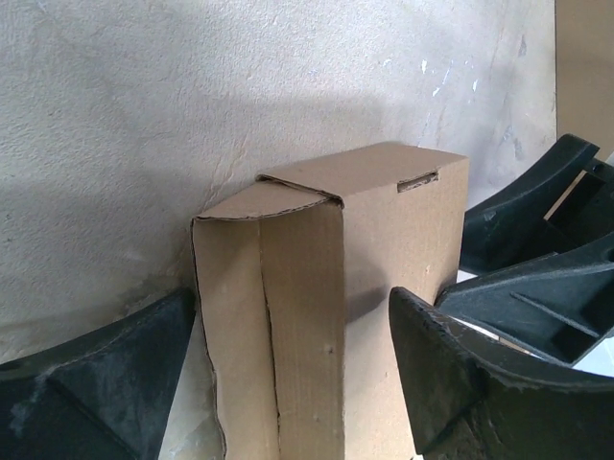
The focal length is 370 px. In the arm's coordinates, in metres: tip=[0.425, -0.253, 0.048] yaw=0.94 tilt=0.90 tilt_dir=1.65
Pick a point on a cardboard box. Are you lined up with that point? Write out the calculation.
Cardboard box: at (301, 256)
Where the gripper would land if lowered straight down: (291, 295)
Gap right in the image: about 0.003 m
Gap up in the image: about 0.017 m
Image right, in the arm's axes = (cos(yaw), sin(yaw)) = (cos(0.94), sin(0.94)) = (0.590, 0.808)
Image up, in the arm's axes = (-sin(yaw), cos(yaw)) = (-0.808, 0.590)
Move = gap right * image right + gap up * image up = 0.003 * (0.590, 0.808) + 0.017 * (-0.808, 0.590) = (-0.012, 0.012) m
Goal = tip + move = (0.425, -0.253) + (-0.012, 0.012) = (0.413, -0.241) m
Distance to move = sqrt((-0.012)^2 + 0.012^2) = 0.017 m
Lined up (within 0.02 m)? 0.017 < 0.02, so yes
